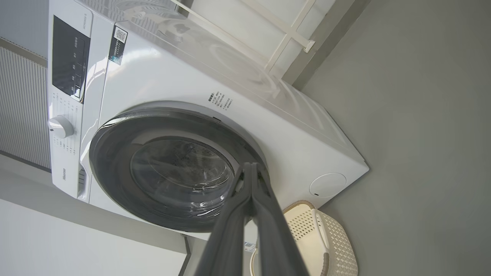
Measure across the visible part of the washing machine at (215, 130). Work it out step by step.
Actual size ~ 78.2 cm
Endpoints: (47, 81), (363, 173)
Size in the image = sqrt((363 - 47)**2 + (173 - 81)**2) = 329 px
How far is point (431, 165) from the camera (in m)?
0.395
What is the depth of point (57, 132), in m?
0.427
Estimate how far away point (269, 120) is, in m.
0.424
